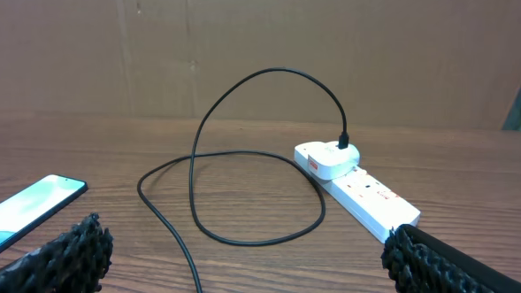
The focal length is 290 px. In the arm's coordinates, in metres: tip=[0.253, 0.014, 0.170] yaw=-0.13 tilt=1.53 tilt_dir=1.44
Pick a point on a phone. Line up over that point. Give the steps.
Phone: at (4, 223)
Where the gripper would land: below the image
Error right in the image ~ -0.296 m
Error up in the image ~ 0.180 m
Image right, in the arm's axes = (cos(yaw), sin(yaw)) = (cos(-0.13), sin(-0.13)) = (0.992, -0.130)
Image up, in the arm's axes = (-sin(yaw), cos(yaw)) = (0.130, 0.992)
Move = error right * image right + error up * image up = -0.296 * (0.992, -0.130) + 0.180 * (0.130, 0.992) = (-0.270, 0.217) m
Goal = tip + move = (0.253, 0.014) + (-0.270, 0.217) = (-0.017, 0.231) m
Distance to move = sqrt((-0.270)**2 + 0.217**2) = 0.346 m
Lined up already (within 0.02 m)? 0.346 >= 0.02, so no
